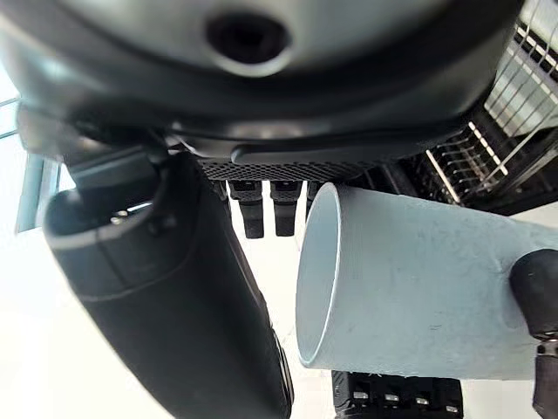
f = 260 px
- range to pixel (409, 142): 6.2 centimetres
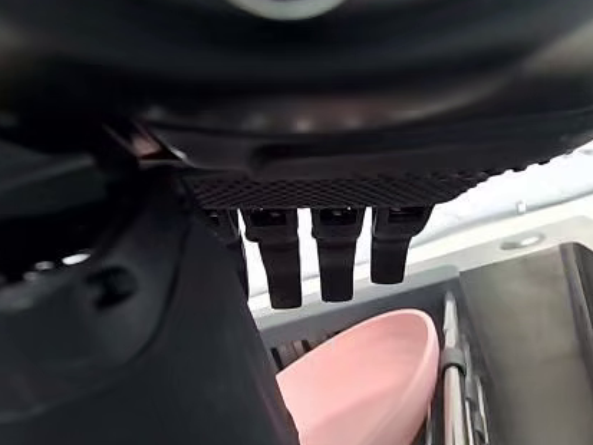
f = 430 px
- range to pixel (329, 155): 6.0 centimetres
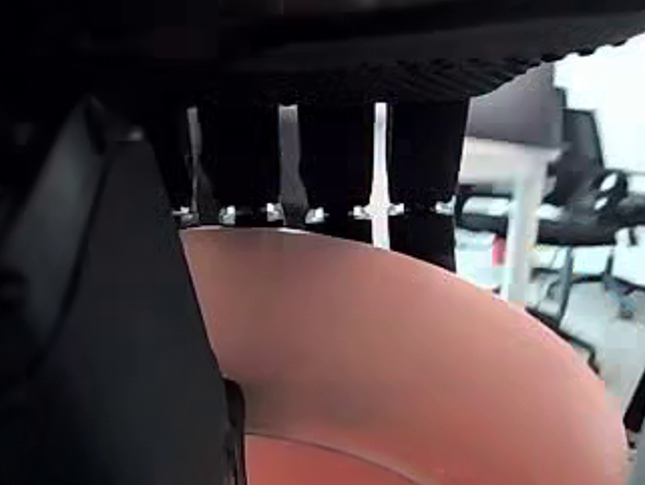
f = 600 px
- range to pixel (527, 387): 9.5 centimetres
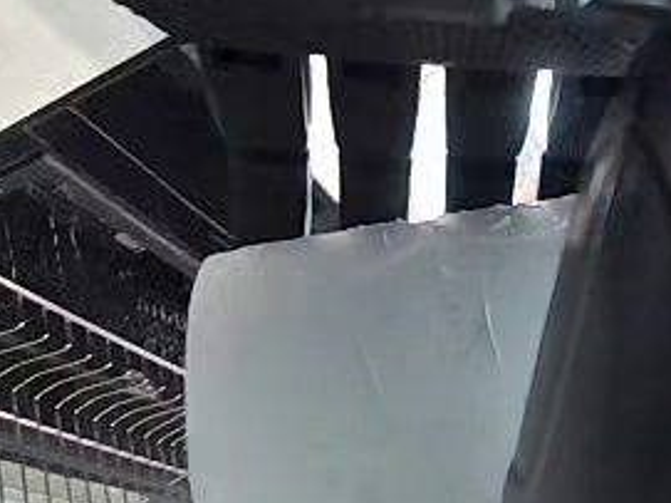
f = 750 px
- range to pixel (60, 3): 37.5 centimetres
